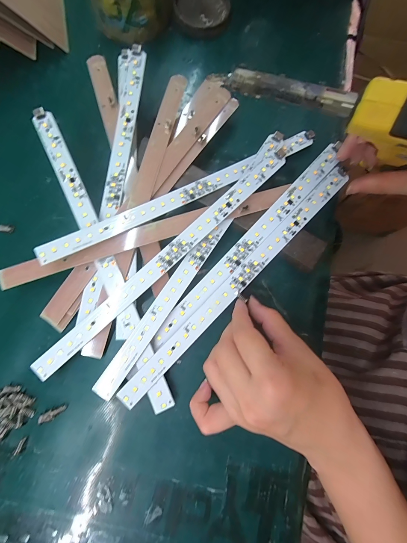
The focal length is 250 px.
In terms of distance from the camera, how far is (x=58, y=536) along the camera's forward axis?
19.2 centimetres

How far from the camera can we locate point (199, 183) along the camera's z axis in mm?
242

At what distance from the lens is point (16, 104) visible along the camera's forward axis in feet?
0.899

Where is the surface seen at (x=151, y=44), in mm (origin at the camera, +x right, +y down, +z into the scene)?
(-62, -268, 293)

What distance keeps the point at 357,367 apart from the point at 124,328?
0.862 ft

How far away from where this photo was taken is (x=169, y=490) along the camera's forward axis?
0.663 feet

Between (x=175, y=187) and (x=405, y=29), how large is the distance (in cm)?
82.7

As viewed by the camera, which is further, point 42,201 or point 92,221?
point 42,201

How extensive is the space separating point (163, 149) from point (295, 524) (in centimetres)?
34.3

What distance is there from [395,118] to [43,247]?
0.866ft

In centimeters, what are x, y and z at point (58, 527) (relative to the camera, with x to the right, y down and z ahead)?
(-11.4, 20.2, 19.6)

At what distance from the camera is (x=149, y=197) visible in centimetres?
23.2

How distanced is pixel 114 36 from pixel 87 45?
33 millimetres

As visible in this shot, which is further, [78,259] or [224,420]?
[78,259]

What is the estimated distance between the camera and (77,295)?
0.227m

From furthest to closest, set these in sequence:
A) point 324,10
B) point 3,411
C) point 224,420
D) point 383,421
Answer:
point 324,10 → point 383,421 → point 3,411 → point 224,420

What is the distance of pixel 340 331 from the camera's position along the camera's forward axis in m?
0.303

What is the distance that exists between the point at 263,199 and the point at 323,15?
273mm

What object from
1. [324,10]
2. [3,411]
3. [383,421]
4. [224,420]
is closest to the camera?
[224,420]

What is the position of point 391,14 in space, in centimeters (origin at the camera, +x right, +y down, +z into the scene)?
(44.0, -60.2, 58.1)

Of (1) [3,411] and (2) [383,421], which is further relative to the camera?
(2) [383,421]

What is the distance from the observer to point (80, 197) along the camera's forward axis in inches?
8.89

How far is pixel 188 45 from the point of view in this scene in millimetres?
295
